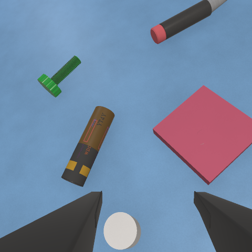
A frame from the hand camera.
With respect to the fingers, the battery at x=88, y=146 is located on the left.
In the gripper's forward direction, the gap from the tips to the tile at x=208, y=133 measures 56 millimeters.
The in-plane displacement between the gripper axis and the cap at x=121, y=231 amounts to 14 millimeters left and 33 millimeters down.
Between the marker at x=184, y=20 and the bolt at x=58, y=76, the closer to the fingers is the bolt.
